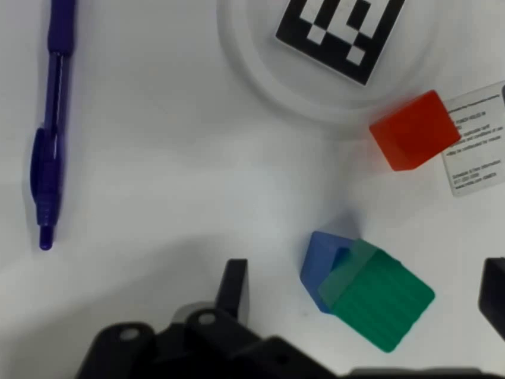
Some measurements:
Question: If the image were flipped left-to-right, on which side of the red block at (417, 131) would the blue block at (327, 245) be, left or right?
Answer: right

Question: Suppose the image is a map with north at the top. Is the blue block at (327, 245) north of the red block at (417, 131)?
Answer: no

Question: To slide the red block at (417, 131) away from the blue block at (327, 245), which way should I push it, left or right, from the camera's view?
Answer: right

